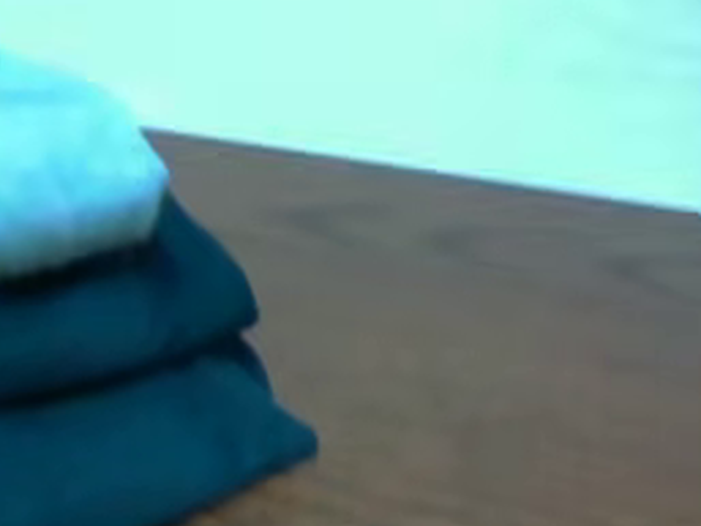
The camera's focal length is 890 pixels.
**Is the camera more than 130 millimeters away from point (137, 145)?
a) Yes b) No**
a

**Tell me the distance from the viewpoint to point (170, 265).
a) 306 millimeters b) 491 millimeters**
a

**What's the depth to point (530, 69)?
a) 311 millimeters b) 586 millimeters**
b

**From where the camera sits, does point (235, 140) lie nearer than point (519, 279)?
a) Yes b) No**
b

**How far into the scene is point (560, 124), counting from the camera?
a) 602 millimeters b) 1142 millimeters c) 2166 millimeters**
a

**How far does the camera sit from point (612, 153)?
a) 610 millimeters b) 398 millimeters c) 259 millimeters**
a

